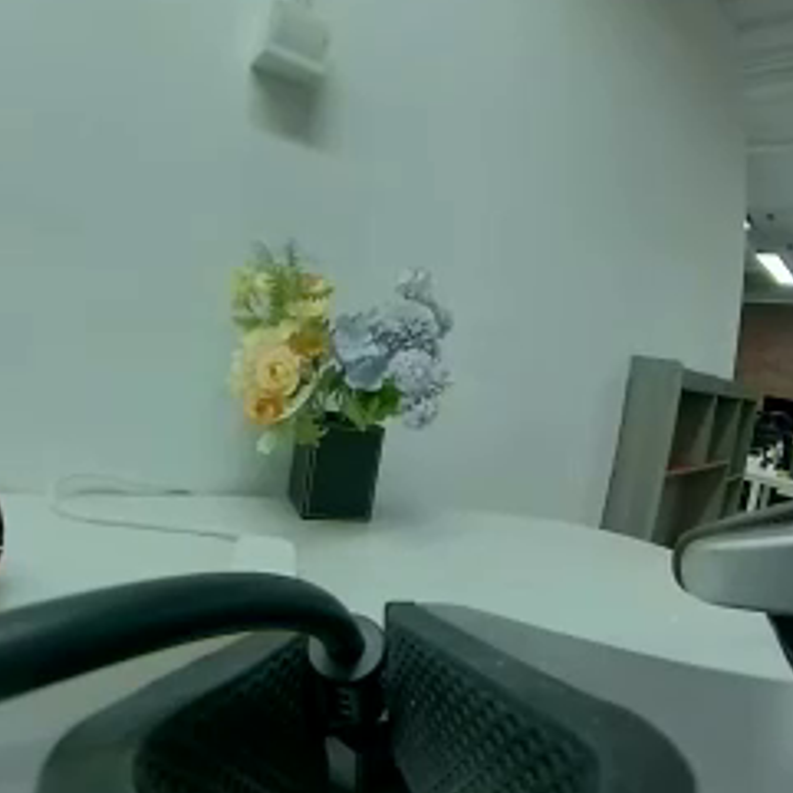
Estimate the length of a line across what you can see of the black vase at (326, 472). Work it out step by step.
Actual size ≈ 10.5 cm
Opposite edges: (291, 472), (376, 472)
Size in pixels = 376 - 291 = 85 px
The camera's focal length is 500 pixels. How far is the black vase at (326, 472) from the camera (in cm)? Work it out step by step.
Depth = focal length × actual size / size in pixels = 500 × 10.5 / 85 = 61.8 cm
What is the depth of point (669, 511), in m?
1.301
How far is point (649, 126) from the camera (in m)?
1.172
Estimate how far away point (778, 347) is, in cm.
437.9
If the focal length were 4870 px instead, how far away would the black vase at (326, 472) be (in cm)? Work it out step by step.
Depth = focal length × actual size / size in pixels = 4870 × 10.5 / 85 = 601.6 cm
